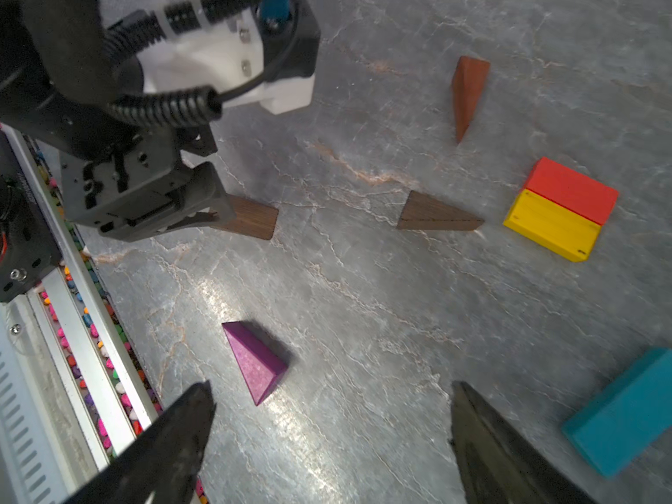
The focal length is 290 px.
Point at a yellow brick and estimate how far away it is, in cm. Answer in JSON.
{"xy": [540, 220], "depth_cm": 22.8}
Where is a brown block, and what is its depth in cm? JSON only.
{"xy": [427, 215], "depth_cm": 22.7}
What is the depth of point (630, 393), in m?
0.198
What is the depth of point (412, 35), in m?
0.297
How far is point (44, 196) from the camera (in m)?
0.320
